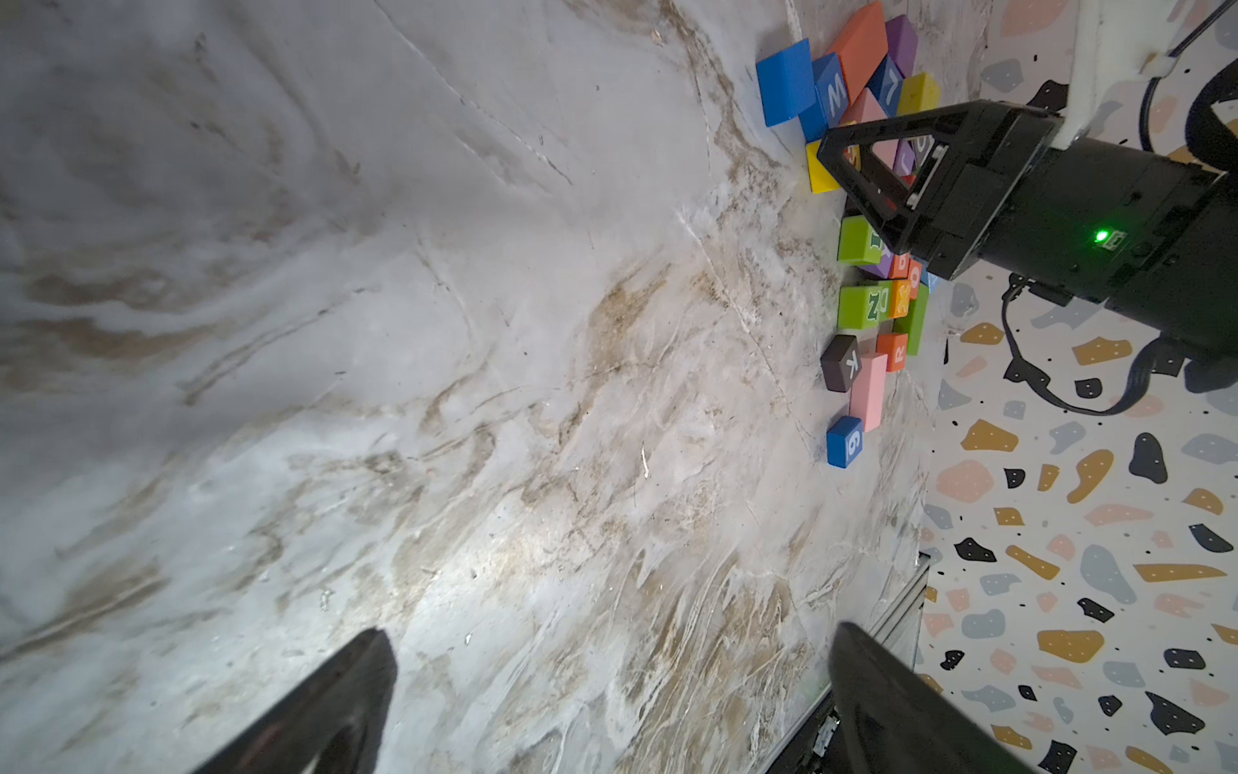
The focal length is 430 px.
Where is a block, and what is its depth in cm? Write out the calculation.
Location: (784, 71)
Opposite edges: (759, 87), (812, 78)
Size in the image = √((812 - 759)² + (87 - 78)²) = 54 px
Physical size ≈ 2.8 cm
Distance from the camera = focal length · physical size / size in the image = 430 · 2.8 / 54 = 22.3 cm
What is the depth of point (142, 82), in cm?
10.0
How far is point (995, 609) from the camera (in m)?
0.57
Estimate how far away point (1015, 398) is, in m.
0.51
